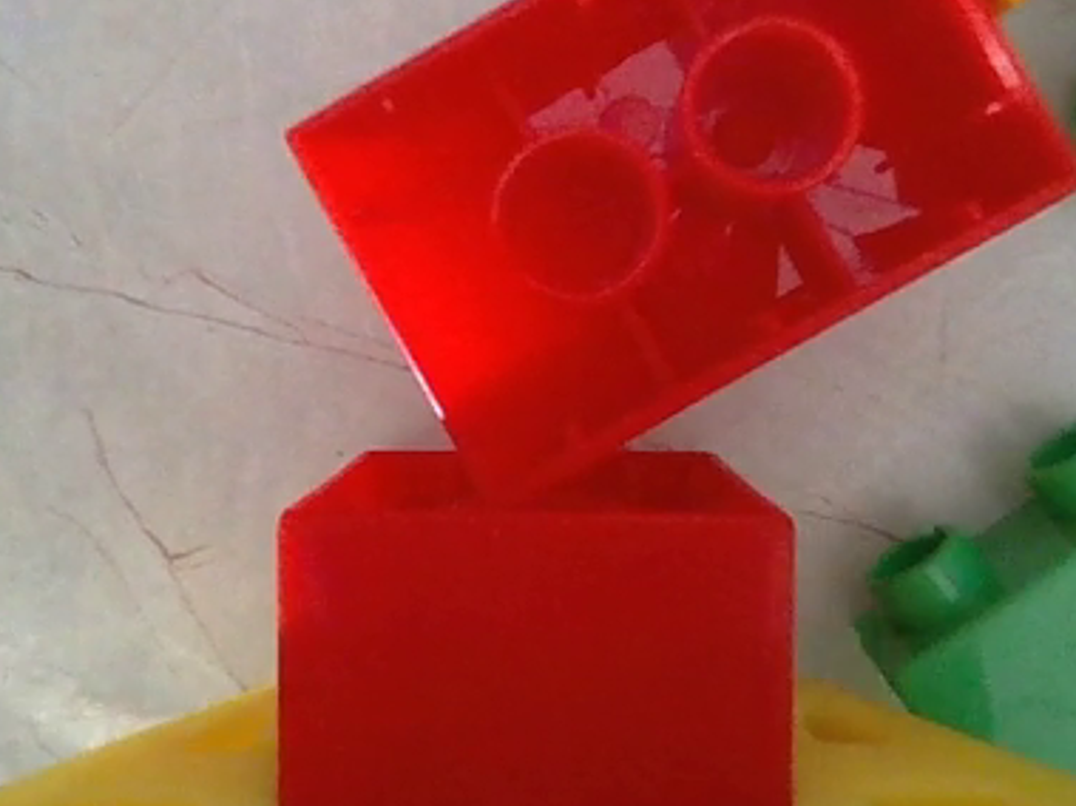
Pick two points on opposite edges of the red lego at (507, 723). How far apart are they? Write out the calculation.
True size: about 3.1 cm
Edges: (279, 723), (790, 723)
Size in the image = 790 - 279 = 511 px
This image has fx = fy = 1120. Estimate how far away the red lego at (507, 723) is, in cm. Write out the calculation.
Depth = focal length * true size / size in the image = 1120 * 3.1 / 511 = 6.8 cm
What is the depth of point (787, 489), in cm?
10.1
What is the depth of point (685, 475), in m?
0.084
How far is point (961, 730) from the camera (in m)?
0.085
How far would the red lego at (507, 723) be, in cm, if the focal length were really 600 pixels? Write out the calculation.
Depth = focal length * true size / size in the image = 600 * 3.1 / 511 = 3.6 cm
